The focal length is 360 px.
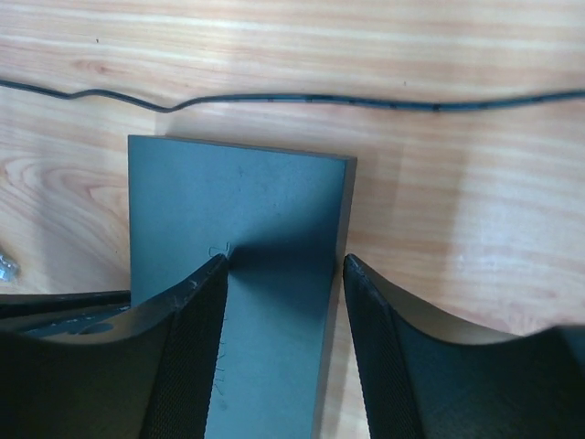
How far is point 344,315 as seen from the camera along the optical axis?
165 mm

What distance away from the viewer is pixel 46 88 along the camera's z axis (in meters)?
0.20

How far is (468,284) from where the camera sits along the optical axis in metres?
0.14

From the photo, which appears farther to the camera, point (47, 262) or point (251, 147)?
point (47, 262)

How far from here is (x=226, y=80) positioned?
16.2cm

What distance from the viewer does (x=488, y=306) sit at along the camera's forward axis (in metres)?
0.14

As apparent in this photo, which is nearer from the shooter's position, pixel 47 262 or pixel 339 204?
pixel 339 204

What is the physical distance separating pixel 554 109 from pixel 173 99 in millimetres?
159

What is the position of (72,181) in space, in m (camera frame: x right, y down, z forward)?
(-0.128, -0.022, 0.208)

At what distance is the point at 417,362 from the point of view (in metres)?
0.07

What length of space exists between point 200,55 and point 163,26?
0.03 m

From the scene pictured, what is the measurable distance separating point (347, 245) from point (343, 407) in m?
0.08

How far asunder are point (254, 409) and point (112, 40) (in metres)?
0.19

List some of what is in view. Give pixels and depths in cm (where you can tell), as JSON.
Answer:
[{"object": "thin black cord", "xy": [302, 99]}, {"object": "switch", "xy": [238, 210], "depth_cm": 14.5}]

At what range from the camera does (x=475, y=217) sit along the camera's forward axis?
0.14 meters

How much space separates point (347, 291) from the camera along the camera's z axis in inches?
5.50

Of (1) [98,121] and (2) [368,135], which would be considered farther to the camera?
(1) [98,121]

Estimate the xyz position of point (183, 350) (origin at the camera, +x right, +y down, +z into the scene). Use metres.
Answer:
(-0.026, 0.032, 0.086)
